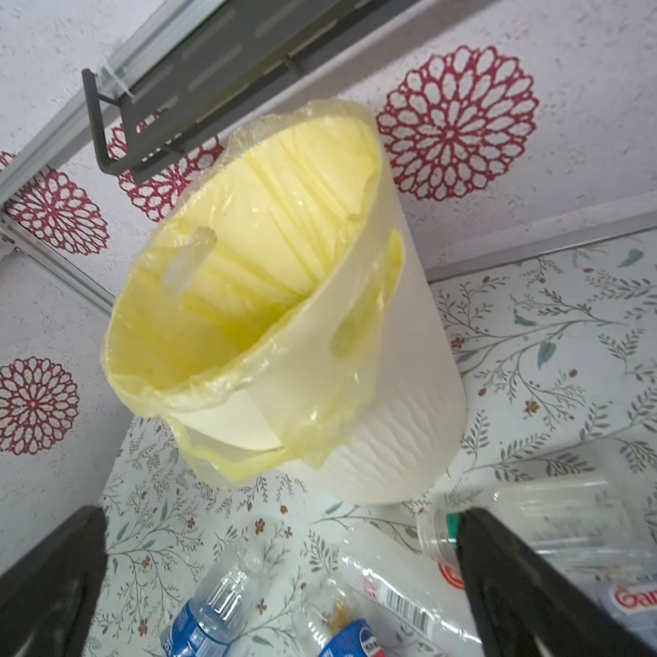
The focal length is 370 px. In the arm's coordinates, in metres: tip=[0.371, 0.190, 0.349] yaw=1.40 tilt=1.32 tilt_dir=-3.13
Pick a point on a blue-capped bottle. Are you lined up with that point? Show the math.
Blue-capped bottle: pixel (202, 633)
Spot straight below the gripper: (526, 654)
Offset right in the picture ≈ -0.290 m
Offset up in the picture ≈ 0.029 m
Picture right, in the arm's axes = (cos(yaw), sin(yaw)) = (cos(1.40), sin(1.40)) = (0.170, 0.985)
Picture up, in the arm's axes = (-sin(yaw), cos(yaw)) = (-0.985, 0.170)
Move = offset right · picture right + offset up · picture up = -0.290 · (0.170, 0.985) + 0.029 · (-0.985, 0.170) = (-0.078, -0.281) m
Goal = tip + move = (0.371, 0.190) + (-0.078, -0.281) = (0.293, -0.091) m
Length of the move = √((-0.078)² + (-0.281)²) = 0.292 m
Lined up (within 0.02 m)? 0.292 ≥ 0.02, so no
